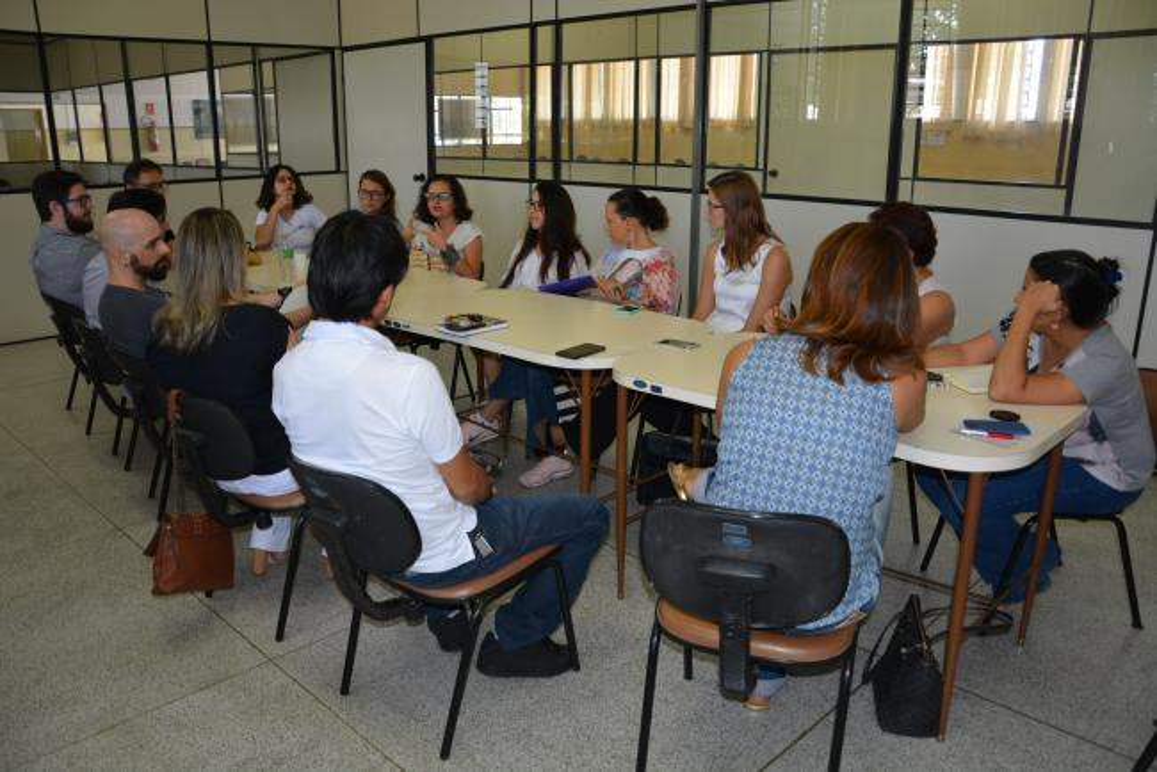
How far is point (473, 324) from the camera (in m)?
3.338
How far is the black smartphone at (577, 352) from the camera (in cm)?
292.1
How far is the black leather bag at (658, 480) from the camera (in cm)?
351.6
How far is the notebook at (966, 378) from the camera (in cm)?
257.0
